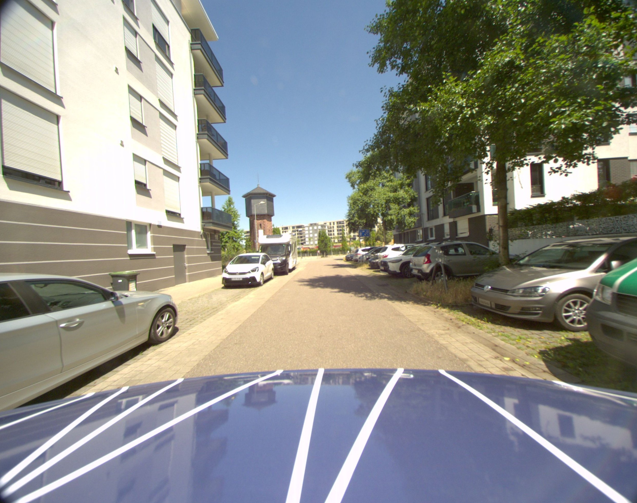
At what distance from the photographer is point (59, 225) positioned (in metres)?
6.94

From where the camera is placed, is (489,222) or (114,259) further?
(489,222)

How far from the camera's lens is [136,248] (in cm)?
990

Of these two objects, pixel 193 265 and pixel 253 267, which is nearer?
pixel 253 267

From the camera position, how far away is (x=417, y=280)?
32.2 feet

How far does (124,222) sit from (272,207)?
2047 inches

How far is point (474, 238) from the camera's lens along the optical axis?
627 inches

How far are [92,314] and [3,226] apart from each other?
5528mm

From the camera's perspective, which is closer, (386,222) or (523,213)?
(523,213)

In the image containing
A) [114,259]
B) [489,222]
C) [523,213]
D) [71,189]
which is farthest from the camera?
[489,222]

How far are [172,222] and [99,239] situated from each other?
4140mm

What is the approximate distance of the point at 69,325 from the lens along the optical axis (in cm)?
274

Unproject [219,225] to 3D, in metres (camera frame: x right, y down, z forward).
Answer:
(-6.71, -1.77, 15.98)

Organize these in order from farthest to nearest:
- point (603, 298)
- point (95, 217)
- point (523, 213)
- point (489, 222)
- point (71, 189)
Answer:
1. point (489, 222)
2. point (523, 213)
3. point (95, 217)
4. point (71, 189)
5. point (603, 298)

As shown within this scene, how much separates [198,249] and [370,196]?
40.1ft

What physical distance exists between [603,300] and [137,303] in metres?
6.42

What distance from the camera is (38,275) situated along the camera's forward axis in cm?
635

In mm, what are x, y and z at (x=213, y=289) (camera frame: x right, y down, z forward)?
(-4788, 1764, 10796)

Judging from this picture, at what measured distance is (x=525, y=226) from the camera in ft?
40.6

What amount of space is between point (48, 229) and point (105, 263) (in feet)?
6.42

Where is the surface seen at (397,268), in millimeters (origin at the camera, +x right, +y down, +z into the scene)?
(3722, 818, 10888)

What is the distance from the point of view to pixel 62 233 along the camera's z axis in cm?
702

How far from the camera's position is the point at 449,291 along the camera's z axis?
706 cm
